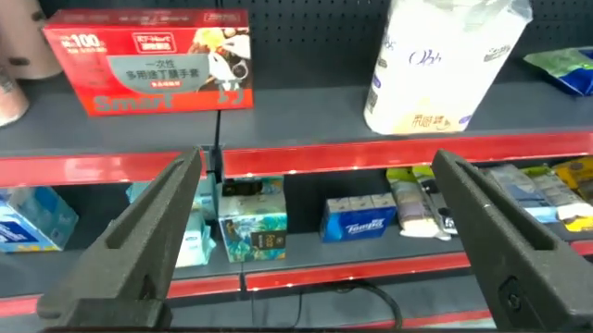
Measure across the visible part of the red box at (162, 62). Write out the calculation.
Physical size ≈ 23.8 cm
Edge pixels: (60, 62), (250, 62)
Size in the image = 250 − 60 = 190 px
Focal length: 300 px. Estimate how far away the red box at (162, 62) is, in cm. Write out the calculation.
Distance = focal length × physical size ÷ size in the image = 300 × 23.8 ÷ 190 = 37.6 cm
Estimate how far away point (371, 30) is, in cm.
61.0
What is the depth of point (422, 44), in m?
0.344
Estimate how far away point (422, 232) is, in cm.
78.0
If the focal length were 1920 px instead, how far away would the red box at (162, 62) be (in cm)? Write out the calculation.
Distance = focal length × physical size ÷ size in the image = 1920 × 23.8 ÷ 190 = 240.5 cm
